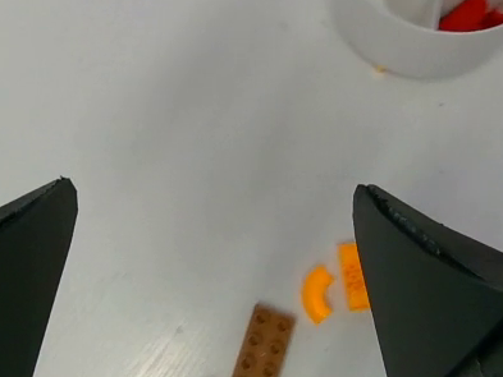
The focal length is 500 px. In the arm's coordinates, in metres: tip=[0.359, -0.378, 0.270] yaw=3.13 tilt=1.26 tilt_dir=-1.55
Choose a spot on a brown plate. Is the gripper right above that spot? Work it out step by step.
Brown plate: at (264, 354)
Where the gripper would land: (253, 276)
Gap right in the picture ≈ 0.009 m
Gap up in the picture ≈ -0.056 m
Picture right, in the arm's axes = (cos(yaw), sin(yaw)) = (cos(3.13), sin(3.13)) = (-1.000, 0.012)
Picture up, in the arm's axes = (-sin(yaw), cos(yaw)) = (-0.012, -1.000)
Move = gap right × picture right + gap up × picture up = 0.009 × (-1.000, 0.012) + (-0.056) × (-0.012, -1.000) = (-0.008, 0.056) m
New position = tip + move = (0.359, -0.378) + (-0.008, 0.056) = (0.351, -0.322) m
Distance to move = √((-0.008)² + 0.056²) = 0.057 m
Lined up (within 0.02 m)? 0.057 ≥ 0.02, so no
